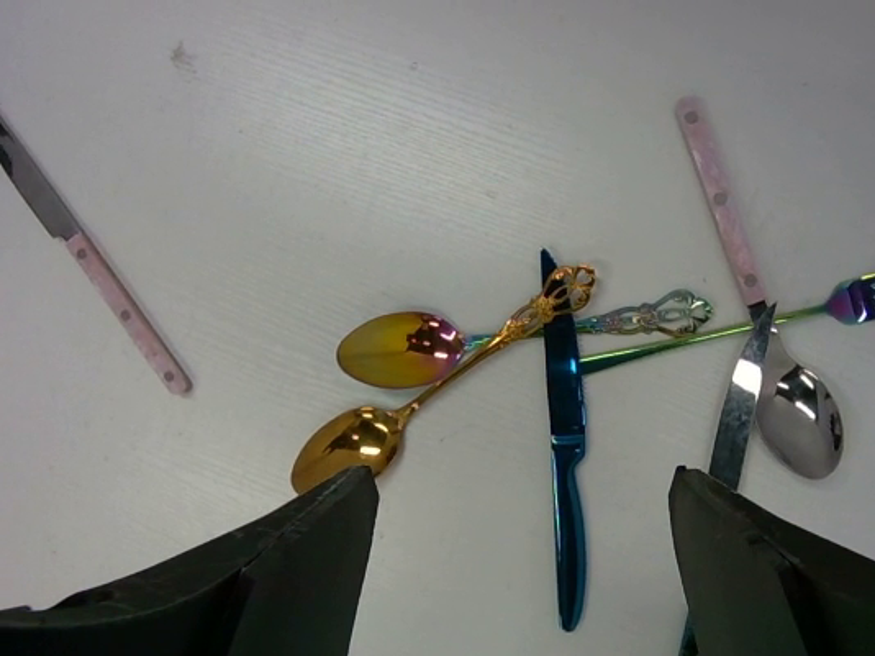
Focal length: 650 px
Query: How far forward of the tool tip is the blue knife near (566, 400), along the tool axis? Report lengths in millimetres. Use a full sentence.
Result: Along the tool axis, the blue knife near (566, 400) sits beyond the tool tip by 151 mm.
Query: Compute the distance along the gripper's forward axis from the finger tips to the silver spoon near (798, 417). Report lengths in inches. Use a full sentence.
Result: For the fingertips to be even with the silver spoon near (798, 417), the arm must advance 4.9 in.
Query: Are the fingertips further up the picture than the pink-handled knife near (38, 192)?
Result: No.
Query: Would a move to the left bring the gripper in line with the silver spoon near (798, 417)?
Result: no
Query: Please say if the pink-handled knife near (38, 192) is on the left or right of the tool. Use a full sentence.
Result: Relative to the gripper, the pink-handled knife near (38, 192) is on the left.
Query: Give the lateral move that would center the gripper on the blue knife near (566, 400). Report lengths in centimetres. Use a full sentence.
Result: Relative to the jaws, the side-to-side position of the blue knife near (566, 400) is 2.5 cm to the right.
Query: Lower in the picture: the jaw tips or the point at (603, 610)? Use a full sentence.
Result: In the picture, the point at (603, 610) appears lower than the jaw tips.
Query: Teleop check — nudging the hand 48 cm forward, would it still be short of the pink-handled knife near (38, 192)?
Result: no
